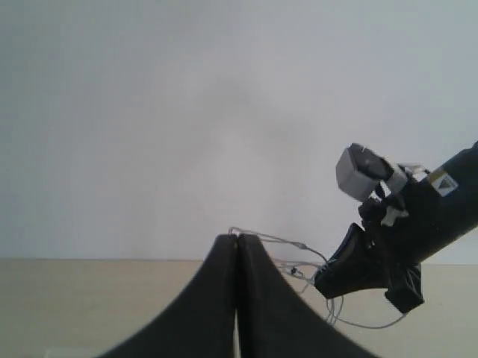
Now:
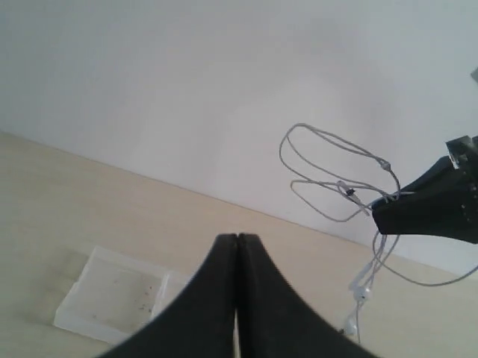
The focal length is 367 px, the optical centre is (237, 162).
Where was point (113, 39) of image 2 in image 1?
[24, 150]
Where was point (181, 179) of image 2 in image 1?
[121, 253]
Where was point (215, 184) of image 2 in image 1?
[155, 249]
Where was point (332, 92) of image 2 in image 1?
[235, 147]
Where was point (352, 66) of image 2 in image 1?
[245, 123]
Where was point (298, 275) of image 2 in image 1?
hidden
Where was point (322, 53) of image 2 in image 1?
[217, 119]
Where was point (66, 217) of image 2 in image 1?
[15, 328]
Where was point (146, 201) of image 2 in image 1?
[91, 286]
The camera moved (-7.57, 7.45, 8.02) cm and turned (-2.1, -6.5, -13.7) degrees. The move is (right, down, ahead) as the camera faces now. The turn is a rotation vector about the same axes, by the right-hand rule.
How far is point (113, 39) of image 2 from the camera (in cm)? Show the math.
In image 1: (24, 150)
Lens distortion: small
Corrected for the turn = (24, 150) rotated by (2.1, 6.5, 13.7) degrees = (85, 95)
Parallax in y = 95 - 39 = 56 px
Pixels from centre = 95 - 162 = -67 px
Depth = (focal length * move down - pixels from centre * move ahead) / parallax = (367 * 7.45 - (-67) * 8.02) / 56 = (2734.15 - (-537.34)) / 56 = 3271.49 / 56 = 58.4 cm
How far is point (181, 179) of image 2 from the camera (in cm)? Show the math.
In image 1: (121, 253)
Lens distortion: small
Corrected for the turn = (121, 253) rotated by (2.1, 6.5, 13.7) degrees = (150, 212)
Parallax in y = 212 - 179 = 33 px
Pixels from centre = 212 - 162 = 50 px
Depth = (focal length * move down - pixels from centre * move ahead) / parallax = (367 * 7.45 - 50 * 8.02) / 33 = (2734.15 - 401) / 33 = 2333.15 / 33 = 70.7 cm
